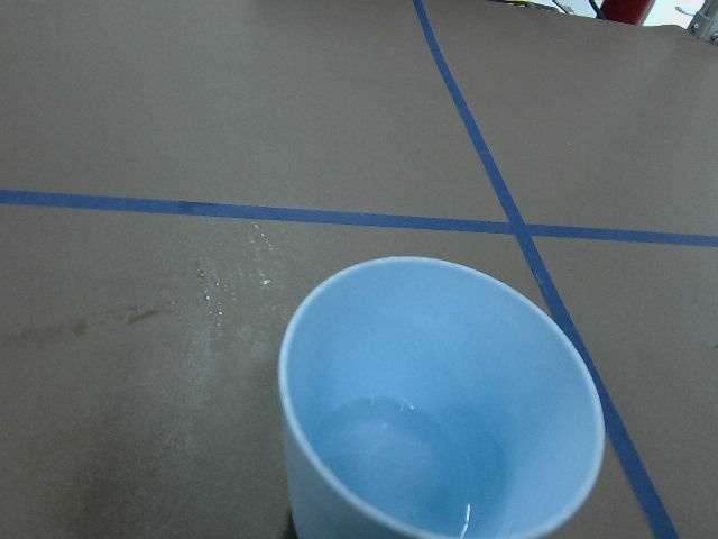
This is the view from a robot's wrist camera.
camera to pixel (310, 27) distance pls
Tell me briefly.
Relative to the camera, pixel (310, 27) sits at a depth of 448 mm.

camera to pixel (259, 142) distance pls
Tell me briefly.
Relative to the camera, pixel (259, 142) sits at a depth of 317 mm.

camera to pixel (431, 349) distance pls
Tell me briefly.
Relative to the camera, pixel (431, 349) sits at a depth of 166 mm.

camera to pixel (316, 512) distance pls
Tell me briefly.
Relative to the camera, pixel (316, 512) sits at a depth of 116 mm.

camera to pixel (239, 471) distance pls
Tell me briefly.
Relative to the camera, pixel (239, 471) sits at a depth of 180 mm.

camera to pixel (440, 168) distance pls
Tell me briefly.
Relative to the camera, pixel (440, 168) sits at a depth of 333 mm.

Please tell me the depth of pixel (395, 373) as seen from the camera. Tell me briefly.
The estimated depth of pixel (395, 373) from the camera is 176 mm.

